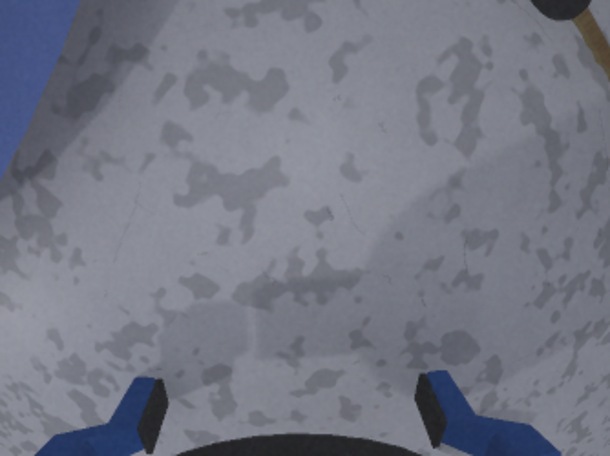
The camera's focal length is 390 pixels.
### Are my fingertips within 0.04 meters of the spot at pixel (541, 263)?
No

